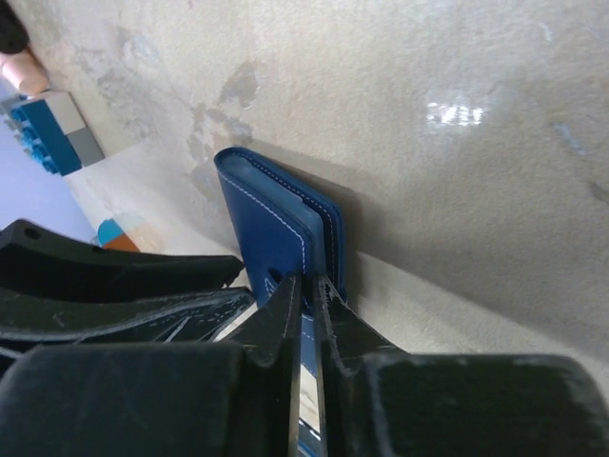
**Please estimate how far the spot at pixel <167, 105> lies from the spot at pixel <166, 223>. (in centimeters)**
Estimated: 14.5cm.

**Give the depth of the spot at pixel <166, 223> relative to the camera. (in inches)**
12.8in, roughly.

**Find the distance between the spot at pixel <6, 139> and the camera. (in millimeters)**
About 566mm.

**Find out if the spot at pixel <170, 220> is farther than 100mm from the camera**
yes

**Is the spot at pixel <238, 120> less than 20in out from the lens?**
yes

